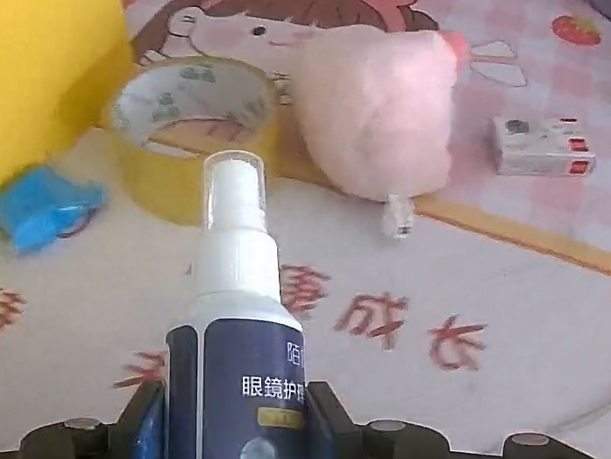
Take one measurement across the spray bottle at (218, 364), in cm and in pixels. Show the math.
Actual size ≈ 2.8 cm
Edge pixels: (168, 364), (303, 364)
Apparent size = 303 - 168 = 135 px
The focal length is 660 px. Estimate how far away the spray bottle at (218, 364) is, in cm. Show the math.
Depth = focal length · actual size / apparent size = 660 · 2.8 / 135 = 13.7 cm
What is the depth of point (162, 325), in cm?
28.4
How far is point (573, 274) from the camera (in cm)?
27.5
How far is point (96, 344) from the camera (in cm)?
28.1
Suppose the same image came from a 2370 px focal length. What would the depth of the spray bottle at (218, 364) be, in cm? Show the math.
Depth = focal length · actual size / apparent size = 2370 · 2.8 / 135 = 49.2 cm
